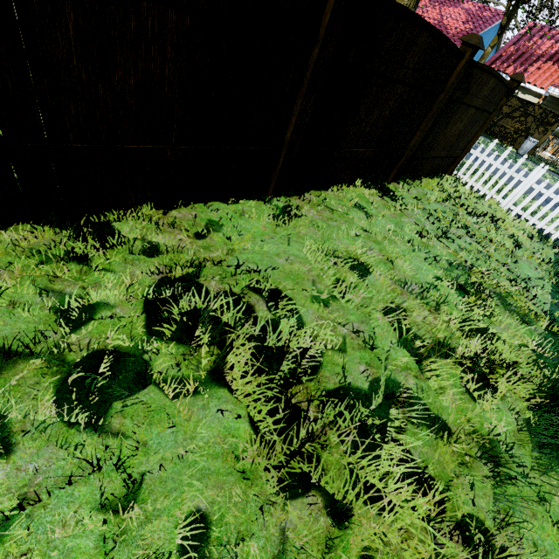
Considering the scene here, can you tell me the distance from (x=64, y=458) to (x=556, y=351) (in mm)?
4537

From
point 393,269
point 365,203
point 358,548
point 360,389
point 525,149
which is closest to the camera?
point 358,548

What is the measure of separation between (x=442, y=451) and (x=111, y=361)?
84.5 inches

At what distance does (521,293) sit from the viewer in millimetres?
3848

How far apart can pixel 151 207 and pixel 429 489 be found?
3.02 m

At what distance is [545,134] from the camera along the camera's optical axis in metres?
17.0

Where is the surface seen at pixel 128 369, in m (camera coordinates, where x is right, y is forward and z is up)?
(-0.87, 1.61, -0.52)

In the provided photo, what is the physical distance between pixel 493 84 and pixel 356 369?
651 centimetres

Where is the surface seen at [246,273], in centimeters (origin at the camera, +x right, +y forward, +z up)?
(-29, 244, 5)

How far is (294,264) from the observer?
2.76m

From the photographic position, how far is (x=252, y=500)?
138cm

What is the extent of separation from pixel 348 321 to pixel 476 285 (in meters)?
2.17

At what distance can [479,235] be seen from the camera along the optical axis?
195 inches

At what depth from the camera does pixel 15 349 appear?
59.1 inches

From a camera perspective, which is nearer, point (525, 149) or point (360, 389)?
point (360, 389)

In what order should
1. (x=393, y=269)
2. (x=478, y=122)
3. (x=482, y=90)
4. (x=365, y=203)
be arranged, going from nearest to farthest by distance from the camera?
(x=393, y=269)
(x=365, y=203)
(x=482, y=90)
(x=478, y=122)

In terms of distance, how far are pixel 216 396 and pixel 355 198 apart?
368 cm

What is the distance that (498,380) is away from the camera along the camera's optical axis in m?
2.43

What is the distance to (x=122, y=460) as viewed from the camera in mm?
1325

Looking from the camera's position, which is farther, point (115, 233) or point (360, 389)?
point (115, 233)

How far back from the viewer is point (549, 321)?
3.57m

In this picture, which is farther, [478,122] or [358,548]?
[478,122]

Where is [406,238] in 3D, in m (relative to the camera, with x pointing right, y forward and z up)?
(1.76, 3.88, 0.58)
